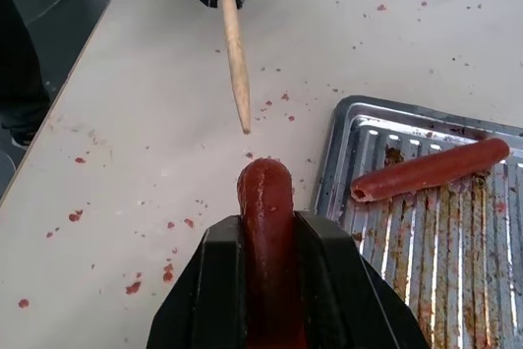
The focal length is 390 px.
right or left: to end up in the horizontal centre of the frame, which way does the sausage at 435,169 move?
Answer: left
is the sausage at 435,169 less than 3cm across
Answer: yes
